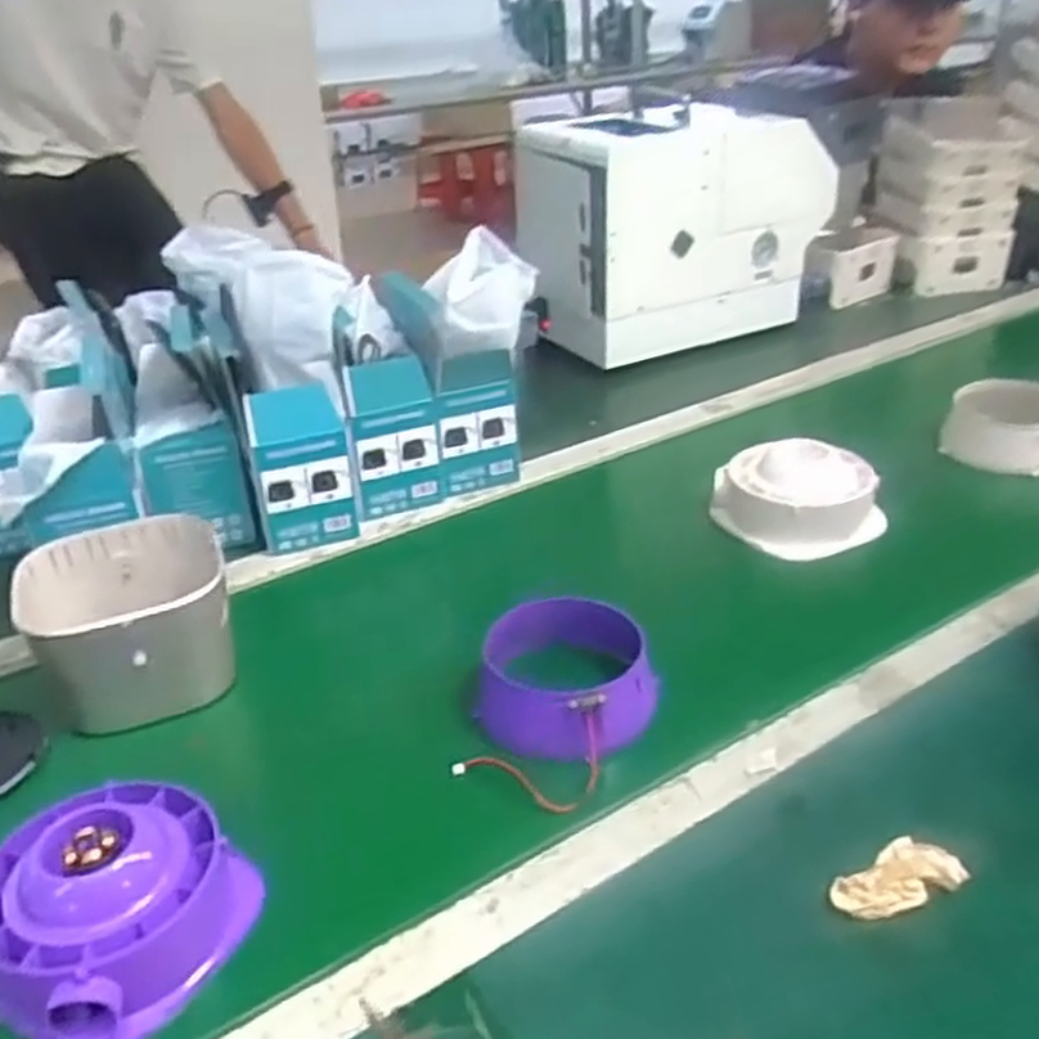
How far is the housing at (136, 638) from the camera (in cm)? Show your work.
Edge pixels: (11, 622), (231, 622)
True size ≈ 16.7 cm
Size in the image = 231 - 11 = 220 px
Focal length ≈ 980 px
Distance = focal length * true size / size in the image = 980 * 16.7 / 220 = 74.4 cm
